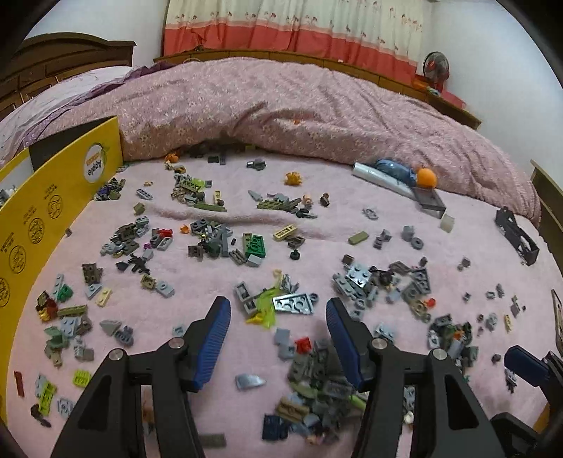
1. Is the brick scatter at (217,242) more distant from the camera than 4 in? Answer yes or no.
yes
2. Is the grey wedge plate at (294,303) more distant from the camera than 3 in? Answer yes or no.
yes
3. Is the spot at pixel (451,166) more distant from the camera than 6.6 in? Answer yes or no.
yes
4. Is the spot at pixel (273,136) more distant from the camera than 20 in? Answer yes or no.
no
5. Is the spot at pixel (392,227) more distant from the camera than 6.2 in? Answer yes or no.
yes
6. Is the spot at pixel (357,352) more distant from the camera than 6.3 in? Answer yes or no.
no
